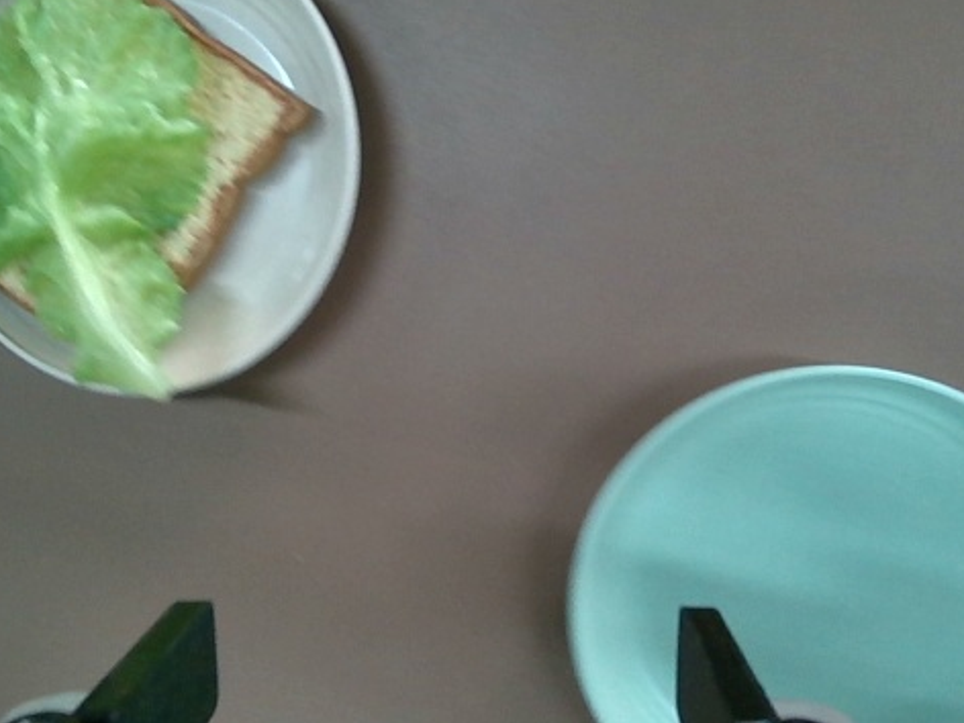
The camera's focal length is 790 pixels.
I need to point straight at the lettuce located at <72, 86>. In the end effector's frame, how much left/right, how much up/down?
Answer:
15.3 cm left; 13.9 cm up
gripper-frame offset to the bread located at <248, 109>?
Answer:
9.0 cm left; 13.2 cm up; 16.8 cm forward
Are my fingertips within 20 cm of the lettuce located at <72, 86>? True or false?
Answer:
false
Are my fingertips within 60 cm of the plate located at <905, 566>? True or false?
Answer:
true
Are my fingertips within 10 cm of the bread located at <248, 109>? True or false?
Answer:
false
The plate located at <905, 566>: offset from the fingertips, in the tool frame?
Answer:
17.1 cm right; 4.9 cm down; 14.2 cm forward
